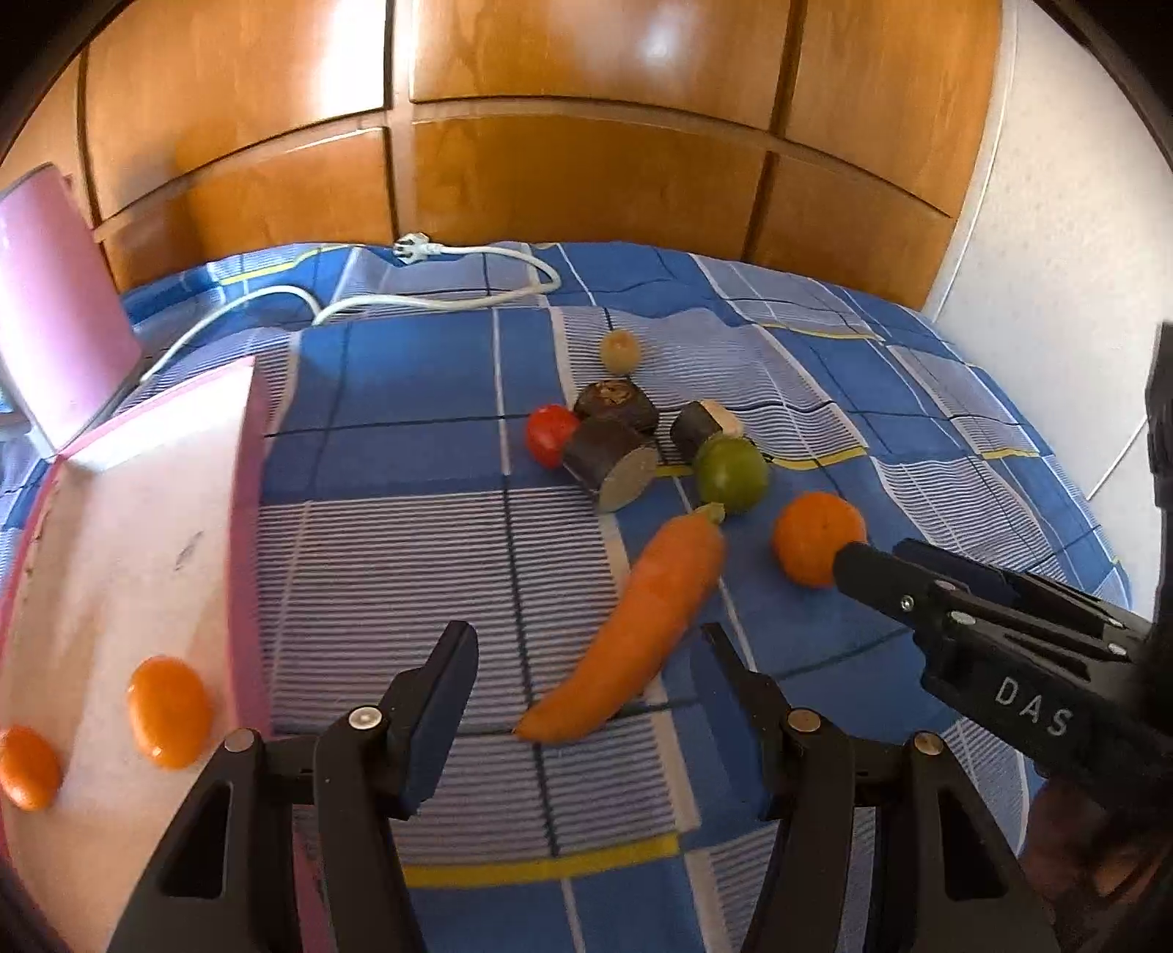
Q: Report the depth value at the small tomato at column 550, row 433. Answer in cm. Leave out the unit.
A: 19.5
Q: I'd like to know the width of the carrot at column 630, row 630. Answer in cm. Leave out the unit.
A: 2.4
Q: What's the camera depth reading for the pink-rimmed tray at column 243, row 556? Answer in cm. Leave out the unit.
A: 13.4
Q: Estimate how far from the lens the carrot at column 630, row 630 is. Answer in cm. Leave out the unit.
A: 13.7
